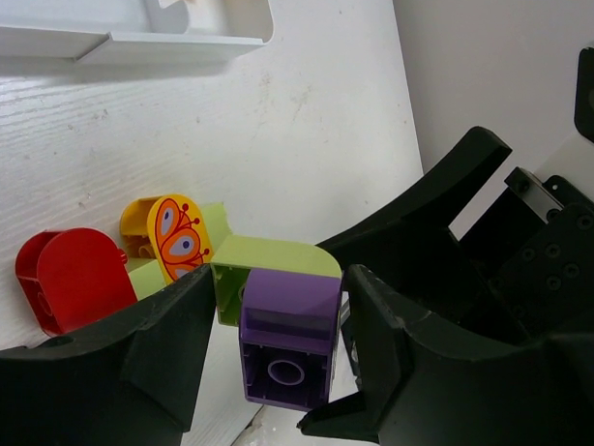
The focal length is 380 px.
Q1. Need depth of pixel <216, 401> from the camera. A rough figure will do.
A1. 0.28 m, roughly.

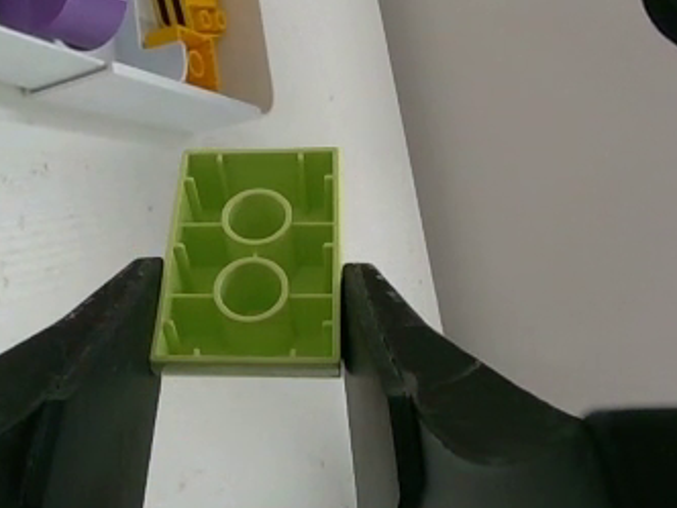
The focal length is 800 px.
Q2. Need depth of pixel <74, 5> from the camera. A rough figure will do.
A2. 0.27 m, roughly.

